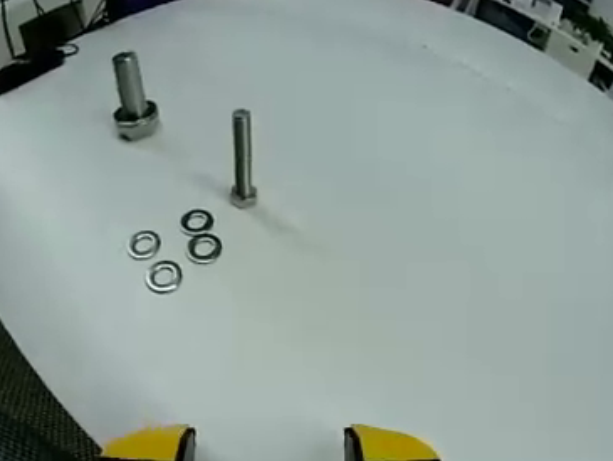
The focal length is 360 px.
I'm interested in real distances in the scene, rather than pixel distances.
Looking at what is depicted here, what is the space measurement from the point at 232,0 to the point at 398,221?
600 mm

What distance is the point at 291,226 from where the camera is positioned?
20.3 cm

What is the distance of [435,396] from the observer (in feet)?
0.482

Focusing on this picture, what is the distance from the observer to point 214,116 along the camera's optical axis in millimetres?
274

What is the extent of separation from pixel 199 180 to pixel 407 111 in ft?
0.677

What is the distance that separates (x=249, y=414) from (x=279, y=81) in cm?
29.4

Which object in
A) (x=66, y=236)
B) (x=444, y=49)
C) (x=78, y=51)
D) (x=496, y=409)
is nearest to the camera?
(x=496, y=409)

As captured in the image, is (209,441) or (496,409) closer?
(209,441)

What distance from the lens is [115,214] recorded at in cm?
19.6

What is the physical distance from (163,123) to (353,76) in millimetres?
203

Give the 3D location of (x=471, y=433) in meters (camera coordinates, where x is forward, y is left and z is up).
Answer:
(0.136, -0.083, -0.092)

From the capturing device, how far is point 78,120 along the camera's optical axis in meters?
0.268

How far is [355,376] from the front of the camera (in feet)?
0.493

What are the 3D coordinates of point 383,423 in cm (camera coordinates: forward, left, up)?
(13.7, -3.7, -8.2)

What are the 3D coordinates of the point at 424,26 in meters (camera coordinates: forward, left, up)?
(0.590, -0.243, 0.405)

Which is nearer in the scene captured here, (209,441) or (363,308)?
(209,441)

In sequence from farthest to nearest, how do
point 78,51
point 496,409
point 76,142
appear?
point 78,51, point 76,142, point 496,409

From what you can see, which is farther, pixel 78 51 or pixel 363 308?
pixel 78 51

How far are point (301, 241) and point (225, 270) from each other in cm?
4.5

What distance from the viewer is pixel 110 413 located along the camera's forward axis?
0.400 ft

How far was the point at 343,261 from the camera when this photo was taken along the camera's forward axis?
0.191 meters

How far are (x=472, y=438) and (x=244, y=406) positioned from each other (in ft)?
0.361

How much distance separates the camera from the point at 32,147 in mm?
240
